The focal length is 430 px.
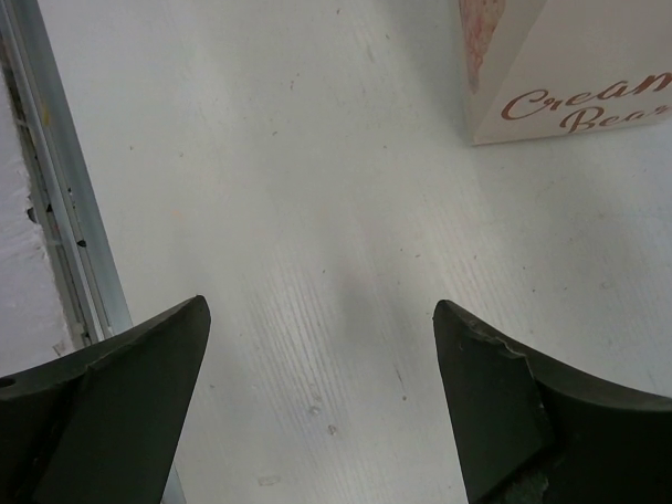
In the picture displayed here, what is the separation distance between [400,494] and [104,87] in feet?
1.085

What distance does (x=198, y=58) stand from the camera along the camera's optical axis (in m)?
0.295

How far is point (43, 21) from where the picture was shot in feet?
1.046

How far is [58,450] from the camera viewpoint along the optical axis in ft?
0.229

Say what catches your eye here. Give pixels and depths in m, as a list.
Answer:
- bag [592, 67]: 0.172 m

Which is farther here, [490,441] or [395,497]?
[395,497]

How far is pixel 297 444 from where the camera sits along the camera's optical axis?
10.24 inches

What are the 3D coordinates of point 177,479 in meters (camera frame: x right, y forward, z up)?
(-0.101, 0.270, -0.144)

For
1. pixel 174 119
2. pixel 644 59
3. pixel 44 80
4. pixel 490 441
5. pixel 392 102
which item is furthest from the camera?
pixel 44 80

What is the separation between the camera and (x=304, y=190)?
0.274 metres

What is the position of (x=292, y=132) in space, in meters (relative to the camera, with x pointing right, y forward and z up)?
(-0.028, 0.279, 0.077)

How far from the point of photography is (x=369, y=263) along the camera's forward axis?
26.4 centimetres

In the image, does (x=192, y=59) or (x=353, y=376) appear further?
(x=192, y=59)

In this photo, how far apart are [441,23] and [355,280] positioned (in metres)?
0.168

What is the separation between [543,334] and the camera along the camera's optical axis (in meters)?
0.244

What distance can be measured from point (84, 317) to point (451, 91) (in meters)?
0.282

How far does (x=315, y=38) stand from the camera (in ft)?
0.927

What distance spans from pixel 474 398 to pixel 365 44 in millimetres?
240
